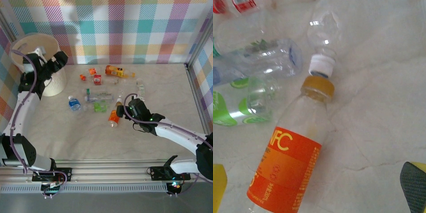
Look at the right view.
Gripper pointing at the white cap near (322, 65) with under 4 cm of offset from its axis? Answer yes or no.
Yes.

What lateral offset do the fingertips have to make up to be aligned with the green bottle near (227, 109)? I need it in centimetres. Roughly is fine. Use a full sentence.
Seen from the wrist camera, the green bottle near (227, 109) is offset from the fingertips by 11 cm to the left.

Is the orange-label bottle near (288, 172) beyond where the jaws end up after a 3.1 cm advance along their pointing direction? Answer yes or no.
Yes.

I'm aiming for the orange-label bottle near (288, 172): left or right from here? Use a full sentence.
Relative to the gripper, the orange-label bottle near (288, 172) is on the left.

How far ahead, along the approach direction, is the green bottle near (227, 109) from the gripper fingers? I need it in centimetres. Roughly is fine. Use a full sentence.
The remaining forward travel before the fingers are even with the green bottle near (227, 109) is 13 cm.

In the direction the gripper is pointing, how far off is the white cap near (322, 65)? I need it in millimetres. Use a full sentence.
To be level with the white cap near (322, 65), the gripper must still advance 151 mm.

